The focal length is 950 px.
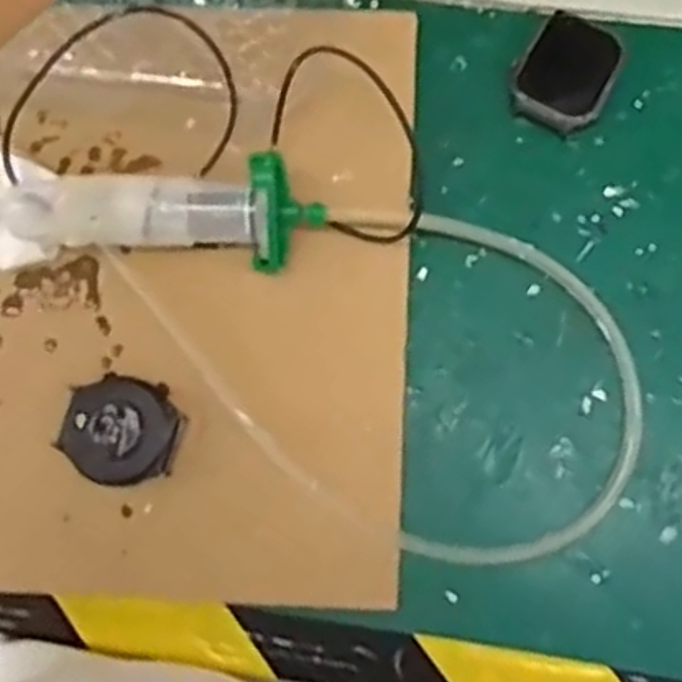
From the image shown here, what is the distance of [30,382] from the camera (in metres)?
0.417

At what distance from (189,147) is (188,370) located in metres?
0.103

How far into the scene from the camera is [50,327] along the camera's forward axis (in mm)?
421

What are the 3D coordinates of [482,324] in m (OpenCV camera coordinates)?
(0.061, -0.008, 0.412)

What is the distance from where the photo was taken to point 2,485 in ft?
1.358

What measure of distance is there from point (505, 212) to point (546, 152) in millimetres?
35

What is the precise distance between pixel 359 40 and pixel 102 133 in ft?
0.414

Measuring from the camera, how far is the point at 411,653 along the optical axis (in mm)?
395

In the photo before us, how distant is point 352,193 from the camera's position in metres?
0.424

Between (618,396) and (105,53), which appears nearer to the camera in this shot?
(618,396)

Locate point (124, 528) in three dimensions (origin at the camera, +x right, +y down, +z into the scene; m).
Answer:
(-0.089, 0.076, 0.408)

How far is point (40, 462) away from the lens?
412mm

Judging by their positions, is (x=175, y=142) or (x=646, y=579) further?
(x=175, y=142)

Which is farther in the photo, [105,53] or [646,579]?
[105,53]

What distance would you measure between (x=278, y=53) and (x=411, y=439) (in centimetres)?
18.5

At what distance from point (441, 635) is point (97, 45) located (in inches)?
11.86

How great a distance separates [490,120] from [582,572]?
19.7 centimetres

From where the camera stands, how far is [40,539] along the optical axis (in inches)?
16.17

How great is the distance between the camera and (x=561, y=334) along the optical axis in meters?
0.408

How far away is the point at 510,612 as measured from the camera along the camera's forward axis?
15.49 inches

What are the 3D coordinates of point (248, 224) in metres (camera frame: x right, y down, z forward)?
(-0.038, -0.049, 0.391)
